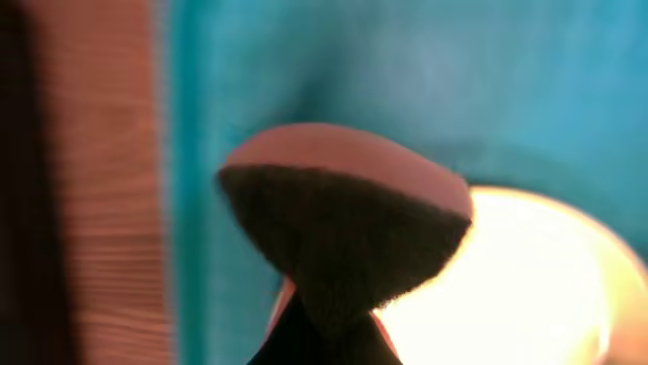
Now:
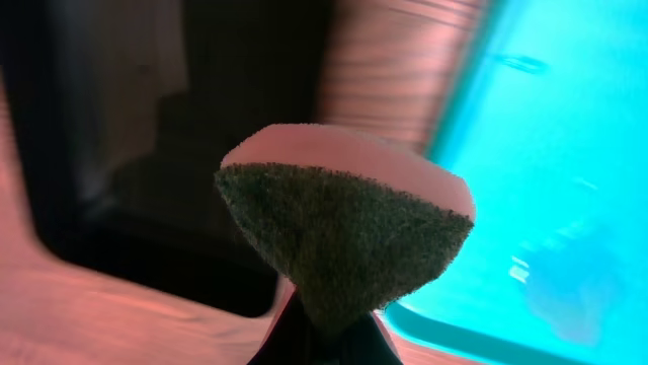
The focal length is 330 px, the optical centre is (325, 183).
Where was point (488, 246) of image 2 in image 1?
hidden
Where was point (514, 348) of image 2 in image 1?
out of view
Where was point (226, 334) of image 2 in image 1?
out of view
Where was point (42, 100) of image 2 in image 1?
out of view
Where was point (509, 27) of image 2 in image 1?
[209, 107]
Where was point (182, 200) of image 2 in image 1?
out of view
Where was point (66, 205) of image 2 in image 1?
out of view
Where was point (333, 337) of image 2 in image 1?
on the gripper
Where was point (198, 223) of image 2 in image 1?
out of view
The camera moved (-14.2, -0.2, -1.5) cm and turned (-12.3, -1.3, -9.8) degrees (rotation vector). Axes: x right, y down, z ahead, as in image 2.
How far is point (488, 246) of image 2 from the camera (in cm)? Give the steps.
Same point in image 1: hidden, so can't triangulate
Estimated depth ≈ 22.8 cm
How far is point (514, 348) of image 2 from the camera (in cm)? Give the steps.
Same point in image 1: out of view, so can't triangulate
Estimated depth ≈ 26.1 cm
